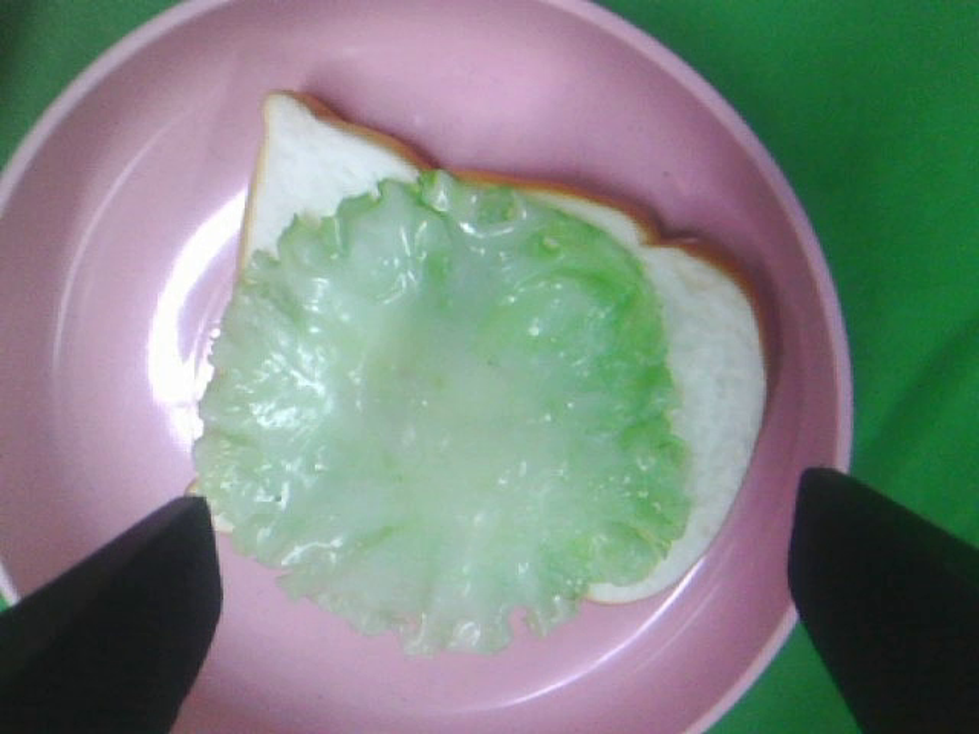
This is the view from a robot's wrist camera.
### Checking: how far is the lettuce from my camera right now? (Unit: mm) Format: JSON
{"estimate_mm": 179}

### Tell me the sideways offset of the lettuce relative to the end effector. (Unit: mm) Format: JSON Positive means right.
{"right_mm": -10}

